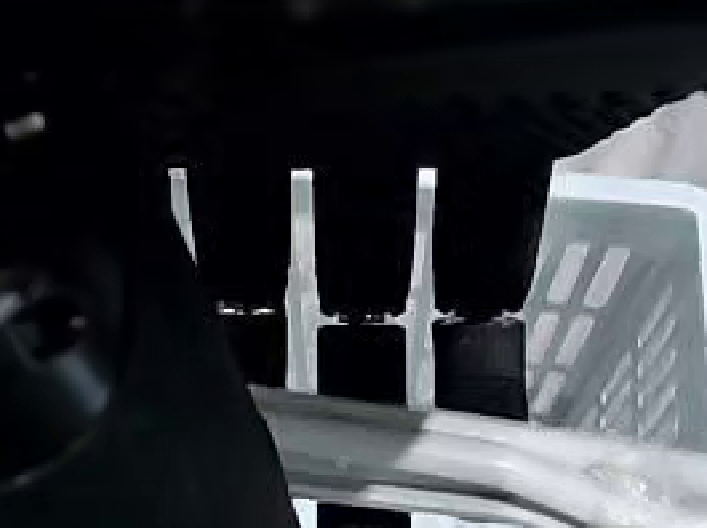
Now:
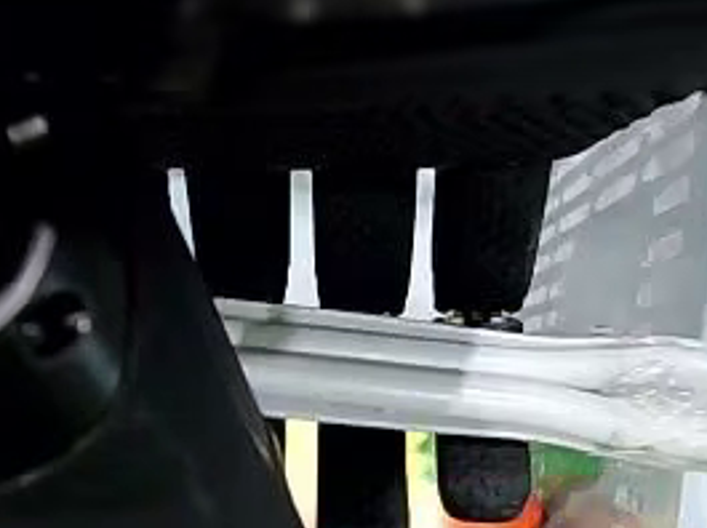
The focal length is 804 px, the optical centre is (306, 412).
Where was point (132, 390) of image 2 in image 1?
on the gripper
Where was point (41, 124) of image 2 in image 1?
on the gripper
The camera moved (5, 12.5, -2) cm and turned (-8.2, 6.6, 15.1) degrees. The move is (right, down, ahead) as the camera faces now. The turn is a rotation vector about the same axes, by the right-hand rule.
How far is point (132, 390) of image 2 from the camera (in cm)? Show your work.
Match in image 1: it moves with the camera, so can't triangulate
Depth ~ 4.9 cm
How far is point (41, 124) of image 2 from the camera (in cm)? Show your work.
Match in image 1: it moves with the camera, so can't triangulate
Depth ~ 5.1 cm
